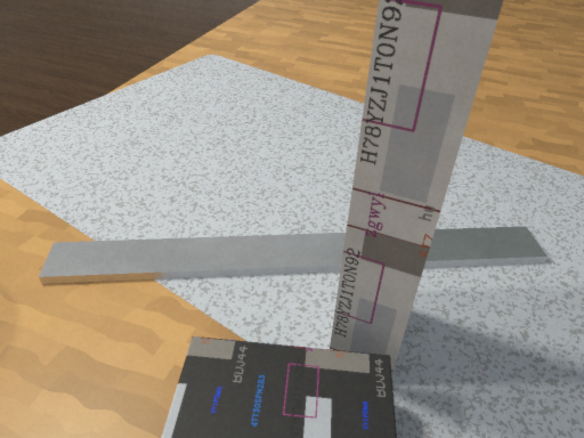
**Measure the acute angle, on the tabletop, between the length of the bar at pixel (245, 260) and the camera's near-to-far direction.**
83°

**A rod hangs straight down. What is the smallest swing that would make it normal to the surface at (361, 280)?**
90°

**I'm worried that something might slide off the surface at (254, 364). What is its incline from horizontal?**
0°

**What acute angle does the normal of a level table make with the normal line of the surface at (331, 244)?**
0°

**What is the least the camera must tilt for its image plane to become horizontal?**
51°

